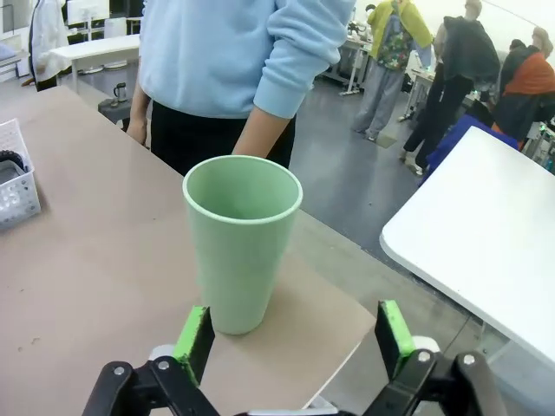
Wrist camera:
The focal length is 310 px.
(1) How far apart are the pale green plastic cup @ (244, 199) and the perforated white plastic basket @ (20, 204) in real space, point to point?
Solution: about 13.9 inches
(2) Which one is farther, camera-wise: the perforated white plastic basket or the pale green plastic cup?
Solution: the perforated white plastic basket
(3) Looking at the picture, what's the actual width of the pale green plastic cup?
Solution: about 2.8 inches
